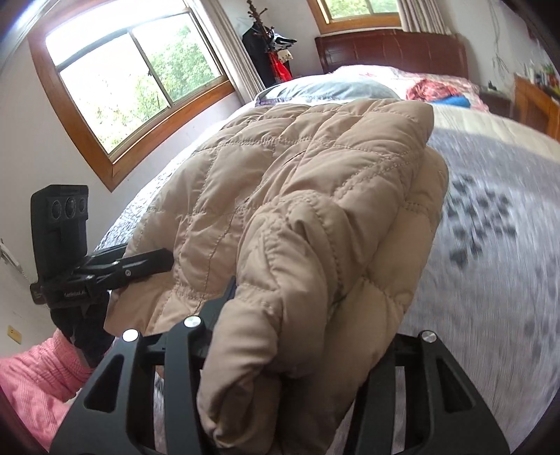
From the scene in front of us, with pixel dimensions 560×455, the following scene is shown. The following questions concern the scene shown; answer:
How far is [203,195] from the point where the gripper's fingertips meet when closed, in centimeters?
7.9

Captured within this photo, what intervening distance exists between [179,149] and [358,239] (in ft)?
5.683

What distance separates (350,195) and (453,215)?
0.244 m

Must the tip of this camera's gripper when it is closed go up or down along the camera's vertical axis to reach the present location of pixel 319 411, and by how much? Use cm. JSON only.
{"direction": "down", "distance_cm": 2.0}

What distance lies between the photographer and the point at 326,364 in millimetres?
55

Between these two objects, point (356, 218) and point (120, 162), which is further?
point (120, 162)

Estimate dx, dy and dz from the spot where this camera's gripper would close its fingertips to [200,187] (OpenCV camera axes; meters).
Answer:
(-0.057, -0.066, 0.012)

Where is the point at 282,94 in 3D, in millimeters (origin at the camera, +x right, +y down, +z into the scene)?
(11, -691, 935)

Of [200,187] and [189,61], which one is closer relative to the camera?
[200,187]

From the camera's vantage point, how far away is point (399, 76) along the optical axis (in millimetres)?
1448

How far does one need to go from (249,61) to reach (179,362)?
2291mm

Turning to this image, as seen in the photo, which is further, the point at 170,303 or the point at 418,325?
the point at 418,325

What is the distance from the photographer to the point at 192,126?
1508 millimetres

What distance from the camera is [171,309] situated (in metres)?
0.115

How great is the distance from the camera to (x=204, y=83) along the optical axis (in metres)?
1.593

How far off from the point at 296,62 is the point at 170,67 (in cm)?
160.1

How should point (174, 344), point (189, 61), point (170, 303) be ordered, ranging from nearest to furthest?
1. point (174, 344)
2. point (170, 303)
3. point (189, 61)

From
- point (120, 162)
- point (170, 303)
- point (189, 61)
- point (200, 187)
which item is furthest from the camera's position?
point (189, 61)

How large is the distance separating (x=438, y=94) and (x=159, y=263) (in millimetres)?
1618

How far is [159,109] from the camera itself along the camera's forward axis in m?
1.319

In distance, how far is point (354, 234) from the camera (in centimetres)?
6.8

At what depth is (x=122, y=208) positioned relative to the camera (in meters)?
1.190

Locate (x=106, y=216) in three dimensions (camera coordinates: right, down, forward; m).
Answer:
(-1.178, -0.091, 1.102)

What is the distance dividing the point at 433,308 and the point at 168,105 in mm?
1947

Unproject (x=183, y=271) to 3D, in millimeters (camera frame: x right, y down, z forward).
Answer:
(-61, 27, 124)

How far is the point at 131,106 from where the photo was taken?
1.136 m

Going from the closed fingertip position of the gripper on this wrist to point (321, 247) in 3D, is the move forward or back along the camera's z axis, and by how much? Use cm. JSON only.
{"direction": "back", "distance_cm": 6.4}
